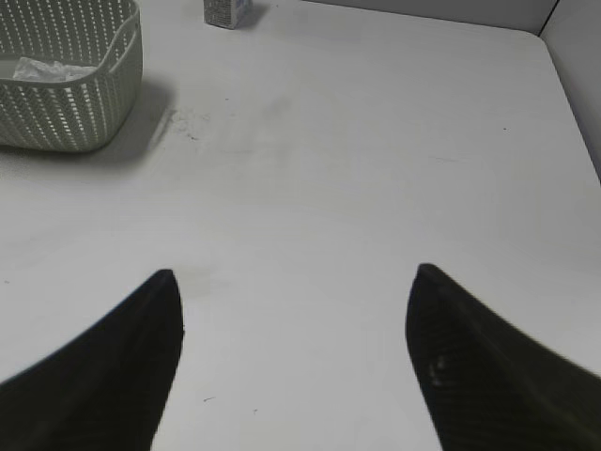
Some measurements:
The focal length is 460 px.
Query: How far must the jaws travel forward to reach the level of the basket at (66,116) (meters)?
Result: 0.278
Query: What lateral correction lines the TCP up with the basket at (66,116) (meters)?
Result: 0.182 to the left
